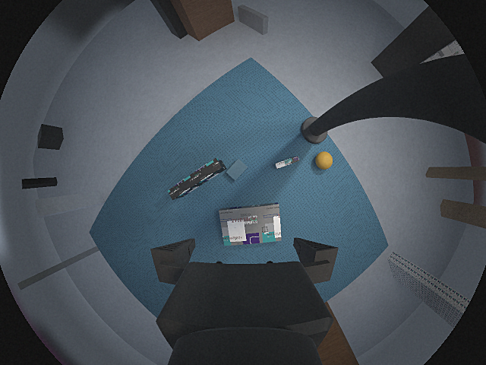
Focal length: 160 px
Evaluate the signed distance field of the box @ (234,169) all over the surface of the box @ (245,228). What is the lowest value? 0.083 metres.
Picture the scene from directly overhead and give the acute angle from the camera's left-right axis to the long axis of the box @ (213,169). 31°.
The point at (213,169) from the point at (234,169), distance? 0.080 metres.
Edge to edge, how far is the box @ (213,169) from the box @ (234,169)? 0.007 metres.
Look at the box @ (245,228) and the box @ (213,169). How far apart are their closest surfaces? 0.098 metres.
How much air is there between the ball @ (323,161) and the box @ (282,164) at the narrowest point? 0.053 metres.
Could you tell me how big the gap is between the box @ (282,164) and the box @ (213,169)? 0.151 metres.
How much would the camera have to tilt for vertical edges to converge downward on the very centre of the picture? 5°.
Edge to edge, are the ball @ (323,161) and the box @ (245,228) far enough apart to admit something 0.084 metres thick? Yes.
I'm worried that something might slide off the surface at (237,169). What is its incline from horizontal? 0°.
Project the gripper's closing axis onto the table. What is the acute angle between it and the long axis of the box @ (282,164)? 19°.
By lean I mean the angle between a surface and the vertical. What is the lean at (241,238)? 90°.
